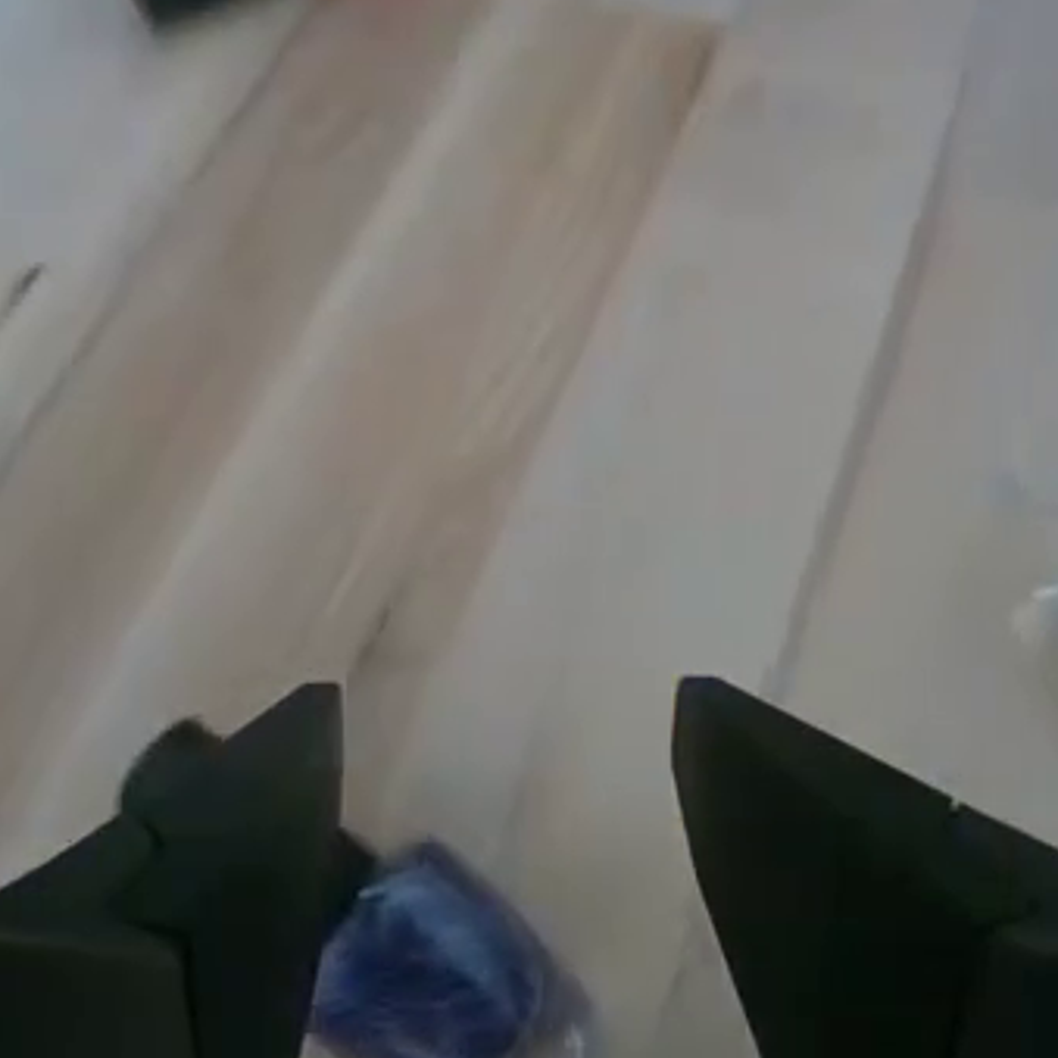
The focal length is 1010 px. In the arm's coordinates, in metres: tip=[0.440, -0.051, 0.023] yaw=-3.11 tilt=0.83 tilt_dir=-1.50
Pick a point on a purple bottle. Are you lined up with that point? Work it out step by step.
Purple bottle: at (441, 969)
Going straight down, the gripper lands at: (512, 797)
Offset right in the image ~ -0.010 m
Offset up in the image ~ -0.024 m
Image right, in the arm's axes = (cos(yaw), sin(yaw)) = (cos(-3.11), sin(-3.11)) = (-1.000, -0.032)
Image up, in the arm's axes = (-sin(yaw), cos(yaw)) = (0.032, -1.000)
Move = offset right * image right + offset up * image up = -0.010 * (-1.000, -0.032) + (-0.024) * (0.032, -1.000) = (0.009, 0.024) m
New position = tip + move = (0.440, -0.051) + (0.009, 0.024) = (0.449, -0.027) m
Distance to move = sqrt(0.009**2 + 0.024**2) = 0.026 m
Lined up (within 0.02 m)? 0.026 >= 0.02, so no
